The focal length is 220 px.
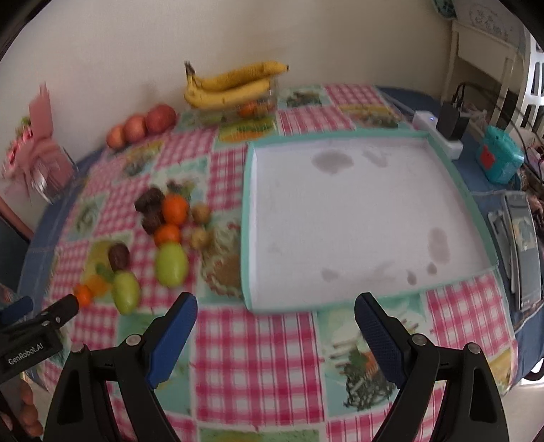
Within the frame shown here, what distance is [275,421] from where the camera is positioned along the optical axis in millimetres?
131

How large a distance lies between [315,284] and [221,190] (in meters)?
0.181

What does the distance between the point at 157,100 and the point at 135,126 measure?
0.102 m

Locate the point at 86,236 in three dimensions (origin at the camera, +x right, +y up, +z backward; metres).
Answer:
(-0.356, -0.023, -0.305)

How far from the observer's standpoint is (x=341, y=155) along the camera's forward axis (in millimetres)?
294

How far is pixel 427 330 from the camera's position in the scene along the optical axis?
0.509 ft

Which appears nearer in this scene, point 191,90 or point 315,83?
point 191,90

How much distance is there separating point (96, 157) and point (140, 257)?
49.4 cm

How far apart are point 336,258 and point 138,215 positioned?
29.9 centimetres

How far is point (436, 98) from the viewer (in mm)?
439

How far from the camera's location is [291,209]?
0.256 metres

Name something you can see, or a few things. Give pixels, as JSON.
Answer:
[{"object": "teal box", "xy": [499, 155]}]

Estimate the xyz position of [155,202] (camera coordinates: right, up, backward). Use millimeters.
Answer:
(-174, 30, -295)

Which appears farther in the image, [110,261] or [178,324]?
[110,261]

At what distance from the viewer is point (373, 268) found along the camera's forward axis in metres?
0.202

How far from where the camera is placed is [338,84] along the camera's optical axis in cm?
45.1

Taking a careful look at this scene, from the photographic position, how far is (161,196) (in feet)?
1.028

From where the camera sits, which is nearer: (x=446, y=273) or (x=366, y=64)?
(x=446, y=273)
